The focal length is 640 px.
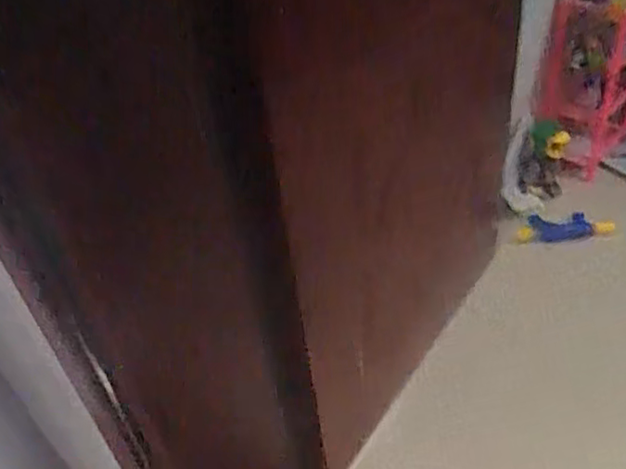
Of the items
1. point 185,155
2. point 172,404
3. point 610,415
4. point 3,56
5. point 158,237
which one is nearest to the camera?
point 3,56

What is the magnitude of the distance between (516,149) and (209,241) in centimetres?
98.8

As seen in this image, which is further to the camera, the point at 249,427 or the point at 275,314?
the point at 249,427

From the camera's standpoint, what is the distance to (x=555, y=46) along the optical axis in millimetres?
1568

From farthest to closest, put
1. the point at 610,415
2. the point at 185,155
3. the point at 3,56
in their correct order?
the point at 610,415 → the point at 185,155 → the point at 3,56

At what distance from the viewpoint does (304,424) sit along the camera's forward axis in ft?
4.174

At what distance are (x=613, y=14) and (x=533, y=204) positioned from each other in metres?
0.491

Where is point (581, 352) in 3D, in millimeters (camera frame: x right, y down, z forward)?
(632, 278, 1505)

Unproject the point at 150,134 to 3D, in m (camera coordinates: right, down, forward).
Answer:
(-0.165, -0.101, 0.644)

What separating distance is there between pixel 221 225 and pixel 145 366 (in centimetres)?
37.3

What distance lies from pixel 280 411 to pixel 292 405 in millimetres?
29

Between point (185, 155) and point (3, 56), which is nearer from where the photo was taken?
point (3, 56)

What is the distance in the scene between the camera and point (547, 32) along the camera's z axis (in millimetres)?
1550

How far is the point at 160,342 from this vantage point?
44.38 inches

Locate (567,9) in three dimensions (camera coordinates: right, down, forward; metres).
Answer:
(0.592, -0.524, 1.490)

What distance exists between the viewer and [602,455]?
1.361 metres

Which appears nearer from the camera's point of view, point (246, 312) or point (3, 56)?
point (3, 56)

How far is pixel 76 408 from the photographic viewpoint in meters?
0.912

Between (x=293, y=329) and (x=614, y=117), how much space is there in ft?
3.849

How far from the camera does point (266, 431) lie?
4.189 feet

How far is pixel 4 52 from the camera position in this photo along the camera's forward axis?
45.3 cm

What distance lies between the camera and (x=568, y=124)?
69.77 inches

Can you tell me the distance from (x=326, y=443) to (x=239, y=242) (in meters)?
0.532
